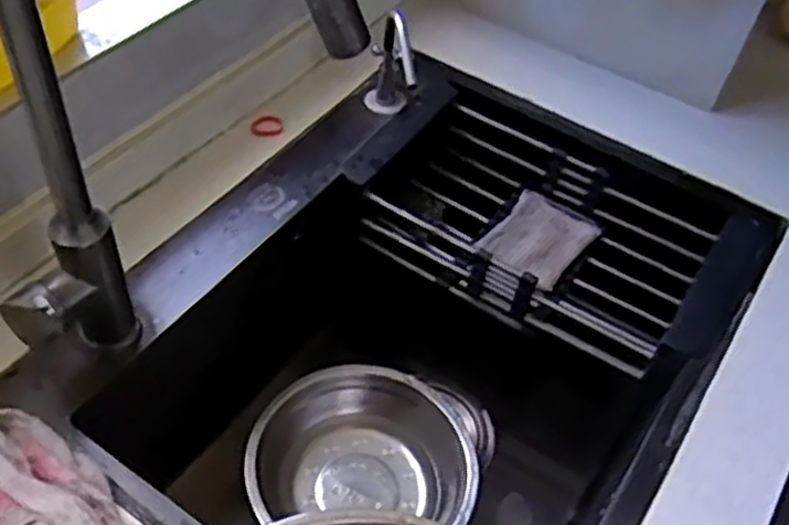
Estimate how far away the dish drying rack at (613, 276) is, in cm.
81.8
